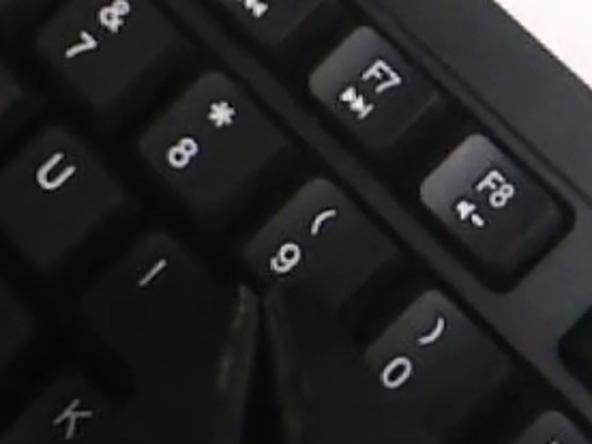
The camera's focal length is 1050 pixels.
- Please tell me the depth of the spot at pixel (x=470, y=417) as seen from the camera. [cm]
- 12.9 cm
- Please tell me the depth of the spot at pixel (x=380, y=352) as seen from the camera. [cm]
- 12.9 cm
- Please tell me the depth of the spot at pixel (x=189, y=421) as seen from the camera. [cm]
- 8.5 cm
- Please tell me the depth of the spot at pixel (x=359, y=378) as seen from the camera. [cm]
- 9.5 cm
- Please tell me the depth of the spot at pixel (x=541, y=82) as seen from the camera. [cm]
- 13.2 cm
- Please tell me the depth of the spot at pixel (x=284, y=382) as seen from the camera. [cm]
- 9.3 cm
